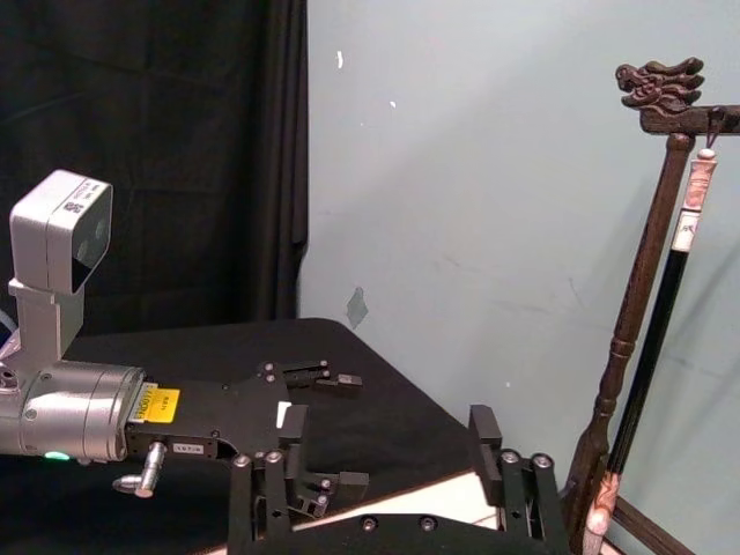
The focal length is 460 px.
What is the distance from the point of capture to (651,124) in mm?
266

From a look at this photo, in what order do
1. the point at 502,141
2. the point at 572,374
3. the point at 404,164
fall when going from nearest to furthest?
the point at 572,374 < the point at 502,141 < the point at 404,164

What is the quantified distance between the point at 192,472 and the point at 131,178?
0.57m

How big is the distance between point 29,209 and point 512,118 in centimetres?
44.1

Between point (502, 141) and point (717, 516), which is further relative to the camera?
point (502, 141)

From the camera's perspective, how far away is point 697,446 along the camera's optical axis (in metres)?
0.34

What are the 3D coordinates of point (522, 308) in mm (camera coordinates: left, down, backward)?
(-156, 31, -471)

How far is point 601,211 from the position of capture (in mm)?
404

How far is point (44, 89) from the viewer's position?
0.67 meters

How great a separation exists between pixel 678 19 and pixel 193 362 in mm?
601

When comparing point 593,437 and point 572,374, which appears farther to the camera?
point 572,374

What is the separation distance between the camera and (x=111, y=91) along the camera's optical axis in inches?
28.44

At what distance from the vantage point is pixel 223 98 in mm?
838

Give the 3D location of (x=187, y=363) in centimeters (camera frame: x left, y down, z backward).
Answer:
(23.2, 10.8, -57.2)

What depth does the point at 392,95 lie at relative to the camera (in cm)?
66.8

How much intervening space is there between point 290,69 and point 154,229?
1.278 ft

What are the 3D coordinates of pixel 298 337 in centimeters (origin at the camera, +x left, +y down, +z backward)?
(10.8, 8.7, -67.8)

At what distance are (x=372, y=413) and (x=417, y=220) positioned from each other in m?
0.26

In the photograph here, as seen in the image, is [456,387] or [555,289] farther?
[456,387]

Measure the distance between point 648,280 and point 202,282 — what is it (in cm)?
81.5

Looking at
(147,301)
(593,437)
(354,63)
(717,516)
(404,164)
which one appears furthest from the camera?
(147,301)

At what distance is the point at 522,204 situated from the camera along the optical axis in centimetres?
47.8

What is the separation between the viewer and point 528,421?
46.8cm
